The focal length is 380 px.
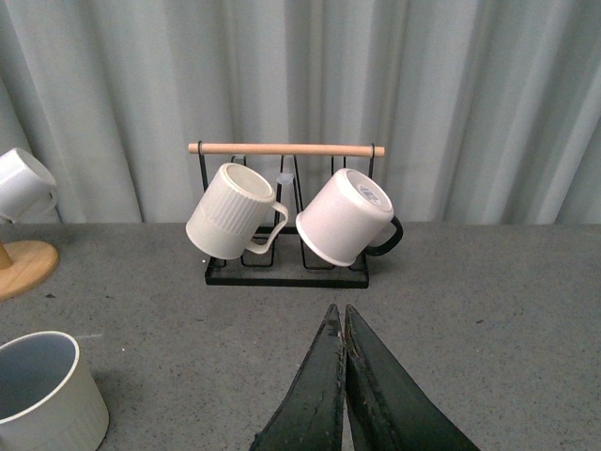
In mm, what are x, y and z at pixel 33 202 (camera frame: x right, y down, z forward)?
(-358, -37, 494)

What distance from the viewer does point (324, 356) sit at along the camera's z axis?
77 mm

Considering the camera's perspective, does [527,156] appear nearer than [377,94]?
No

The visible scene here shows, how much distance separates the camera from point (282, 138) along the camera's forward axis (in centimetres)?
58.3

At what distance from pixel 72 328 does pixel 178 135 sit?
300mm

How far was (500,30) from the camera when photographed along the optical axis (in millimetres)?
533

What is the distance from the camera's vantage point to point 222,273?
0.533m

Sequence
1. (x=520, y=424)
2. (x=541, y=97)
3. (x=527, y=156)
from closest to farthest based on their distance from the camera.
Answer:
(x=520, y=424), (x=541, y=97), (x=527, y=156)

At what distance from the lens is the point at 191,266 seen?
0.553 m

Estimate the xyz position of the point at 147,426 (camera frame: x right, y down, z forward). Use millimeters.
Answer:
(-144, 184, 349)

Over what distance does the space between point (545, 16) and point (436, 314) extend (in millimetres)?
421

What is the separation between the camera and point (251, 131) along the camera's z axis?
0.599m

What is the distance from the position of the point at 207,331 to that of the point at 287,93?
346mm

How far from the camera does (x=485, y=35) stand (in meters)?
0.533

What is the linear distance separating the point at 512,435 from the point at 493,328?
13.7 centimetres

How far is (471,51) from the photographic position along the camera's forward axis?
1.711 feet

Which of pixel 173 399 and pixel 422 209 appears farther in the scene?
pixel 422 209

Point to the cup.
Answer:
(42, 396)
